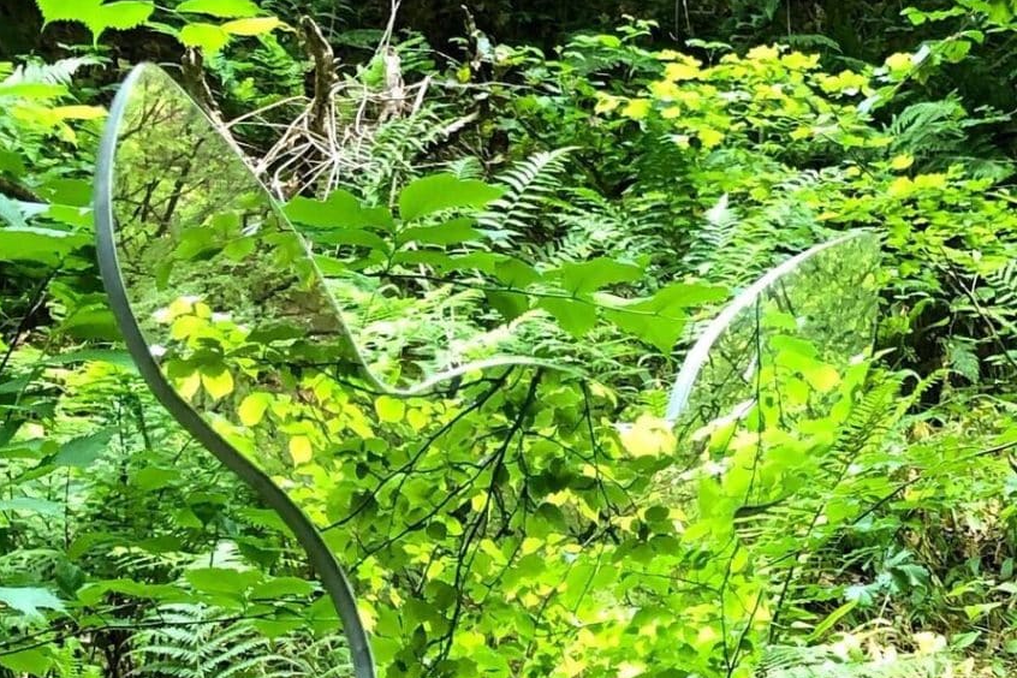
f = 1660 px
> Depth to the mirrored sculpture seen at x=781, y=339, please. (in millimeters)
about 1730 millimeters
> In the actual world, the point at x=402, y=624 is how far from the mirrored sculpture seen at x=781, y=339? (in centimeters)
about 53.7 centimeters
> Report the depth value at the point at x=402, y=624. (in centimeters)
about 151.1 centimeters
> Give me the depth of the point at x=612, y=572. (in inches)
about 64.8 inches
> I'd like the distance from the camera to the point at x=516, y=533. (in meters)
about 1.569 meters
